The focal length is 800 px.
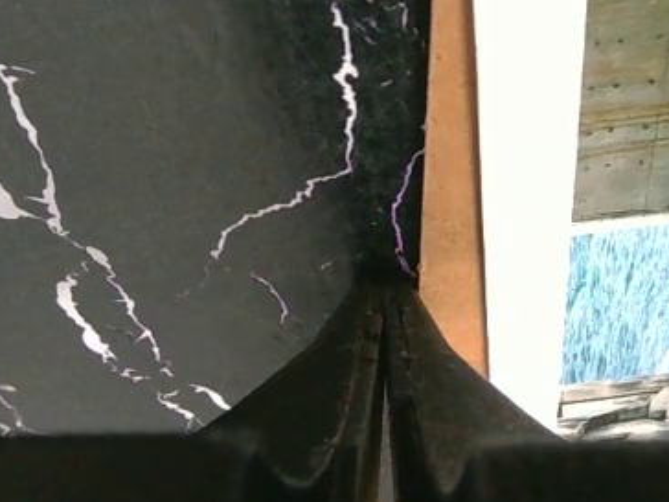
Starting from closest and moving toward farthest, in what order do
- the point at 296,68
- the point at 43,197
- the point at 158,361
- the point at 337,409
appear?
the point at 337,409
the point at 296,68
the point at 43,197
the point at 158,361

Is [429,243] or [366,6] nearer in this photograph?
[366,6]

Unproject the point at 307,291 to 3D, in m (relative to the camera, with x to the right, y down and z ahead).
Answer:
(-0.005, 0.007, 0.149)

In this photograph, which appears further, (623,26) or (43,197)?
(43,197)

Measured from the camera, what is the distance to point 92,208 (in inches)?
5.25

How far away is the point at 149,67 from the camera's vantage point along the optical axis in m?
0.111

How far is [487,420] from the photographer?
0.270 ft

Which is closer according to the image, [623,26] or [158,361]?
[623,26]

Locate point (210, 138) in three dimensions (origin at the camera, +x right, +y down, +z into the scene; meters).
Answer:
(-0.018, -0.017, 0.121)

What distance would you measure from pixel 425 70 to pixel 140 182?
0.049m

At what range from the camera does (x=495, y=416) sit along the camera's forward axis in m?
0.083

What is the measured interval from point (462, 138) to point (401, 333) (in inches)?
1.20

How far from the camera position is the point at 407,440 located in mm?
79

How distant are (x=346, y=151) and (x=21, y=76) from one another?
4.8 cm

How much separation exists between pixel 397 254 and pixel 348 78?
0.128ft

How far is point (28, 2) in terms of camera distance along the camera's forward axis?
0.342 feet

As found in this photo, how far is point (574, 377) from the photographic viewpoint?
0.527 ft

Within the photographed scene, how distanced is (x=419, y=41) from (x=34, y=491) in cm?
8.5

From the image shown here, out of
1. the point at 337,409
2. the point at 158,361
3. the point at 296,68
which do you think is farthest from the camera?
the point at 158,361

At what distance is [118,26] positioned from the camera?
0.107 m

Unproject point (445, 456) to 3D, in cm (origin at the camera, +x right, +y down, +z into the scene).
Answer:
(1.0, 1.8, 7.0)

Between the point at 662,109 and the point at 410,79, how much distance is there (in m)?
0.037

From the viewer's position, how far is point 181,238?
0.455 ft
